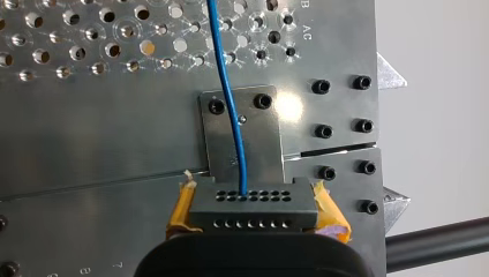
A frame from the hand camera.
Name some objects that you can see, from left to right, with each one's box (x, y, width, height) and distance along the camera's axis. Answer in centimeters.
black socket head bolt: [0, 215, 8, 17], 21.0 cm
metal bracket plate: [200, 87, 84, 95], 22.7 cm
black socket head bolt: [209, 99, 16, 16], 22.0 cm
black socket head bolt: [254, 93, 18, 17], 22.4 cm
black socket head bolt: [311, 80, 20, 15], 23.6 cm
black socket head bolt: [315, 125, 18, 13], 23.6 cm
black socket head bolt: [319, 166, 17, 15], 24.5 cm
black socket head bolt: [353, 76, 18, 14], 23.5 cm
black socket head bolt: [355, 119, 19, 15], 24.6 cm
black socket head bolt: [359, 160, 17, 15], 24.5 cm
black socket head bolt: [360, 200, 19, 15], 25.2 cm
black tube: [386, 217, 103, 55], 30.4 cm

